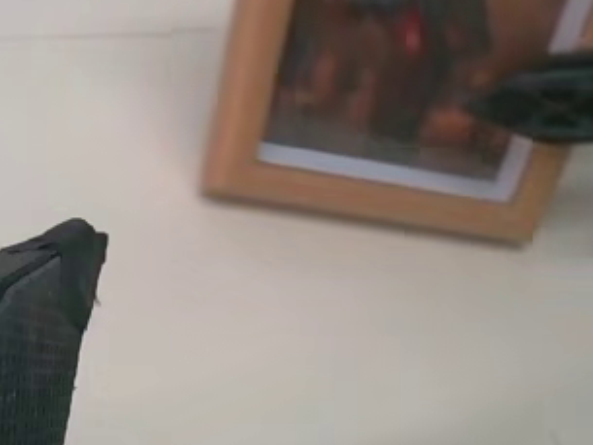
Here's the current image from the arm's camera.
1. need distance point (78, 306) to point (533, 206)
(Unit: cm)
18.2 cm
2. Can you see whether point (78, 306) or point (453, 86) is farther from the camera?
point (453, 86)
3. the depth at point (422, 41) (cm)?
21.8 cm
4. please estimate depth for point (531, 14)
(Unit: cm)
21.5 cm
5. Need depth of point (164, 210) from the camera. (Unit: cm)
23.6 cm
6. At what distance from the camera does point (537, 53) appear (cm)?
22.1 cm
